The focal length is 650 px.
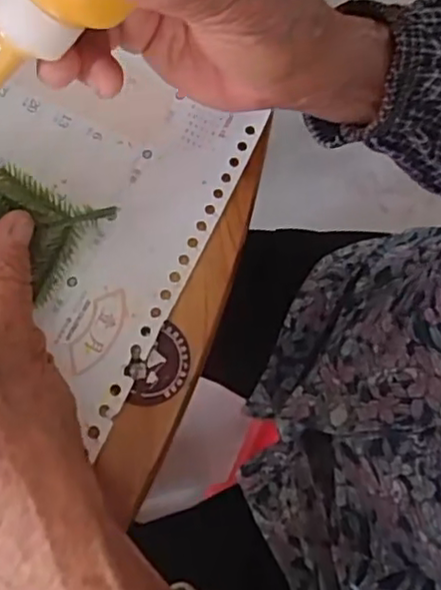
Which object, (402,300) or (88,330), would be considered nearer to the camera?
(88,330)

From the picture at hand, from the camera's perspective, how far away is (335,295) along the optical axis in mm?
482

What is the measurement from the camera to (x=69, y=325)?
0.894 feet

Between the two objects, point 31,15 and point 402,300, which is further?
point 402,300

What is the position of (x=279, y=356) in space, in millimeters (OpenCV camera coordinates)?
(41, 40, 495)

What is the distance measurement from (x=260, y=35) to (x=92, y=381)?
0.489 ft

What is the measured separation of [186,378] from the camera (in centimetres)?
27.3

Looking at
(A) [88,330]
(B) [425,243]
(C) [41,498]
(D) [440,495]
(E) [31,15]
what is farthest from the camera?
(B) [425,243]

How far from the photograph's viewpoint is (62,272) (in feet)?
0.908

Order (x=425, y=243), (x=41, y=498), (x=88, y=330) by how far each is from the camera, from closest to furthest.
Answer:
(x=41, y=498) → (x=88, y=330) → (x=425, y=243)

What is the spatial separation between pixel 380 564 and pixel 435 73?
0.274 m

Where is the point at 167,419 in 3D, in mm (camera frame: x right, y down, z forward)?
(-21, 45, 268)

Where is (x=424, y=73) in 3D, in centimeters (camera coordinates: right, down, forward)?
(8.6, -9.3, 26.9)

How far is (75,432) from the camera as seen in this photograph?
0.760 feet

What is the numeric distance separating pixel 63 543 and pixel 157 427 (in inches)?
2.52

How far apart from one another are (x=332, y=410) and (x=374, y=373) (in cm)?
4.8

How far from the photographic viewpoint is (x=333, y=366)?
1.475 feet

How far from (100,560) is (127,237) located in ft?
0.406

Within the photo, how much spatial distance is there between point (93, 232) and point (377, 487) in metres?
0.236

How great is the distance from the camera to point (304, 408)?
0.449 meters

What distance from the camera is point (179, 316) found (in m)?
0.278

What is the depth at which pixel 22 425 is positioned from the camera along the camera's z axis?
8.56 inches

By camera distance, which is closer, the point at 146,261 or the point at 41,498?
the point at 41,498
